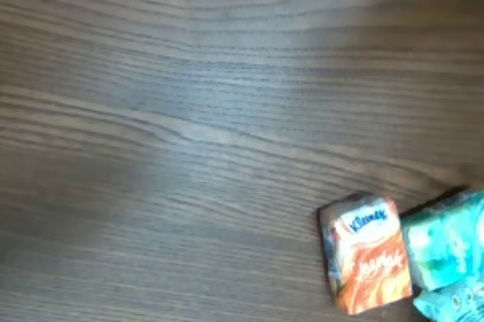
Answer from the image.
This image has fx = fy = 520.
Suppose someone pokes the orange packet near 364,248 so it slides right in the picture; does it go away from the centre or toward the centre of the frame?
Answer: away from the centre
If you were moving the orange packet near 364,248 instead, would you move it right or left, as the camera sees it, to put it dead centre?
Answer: left
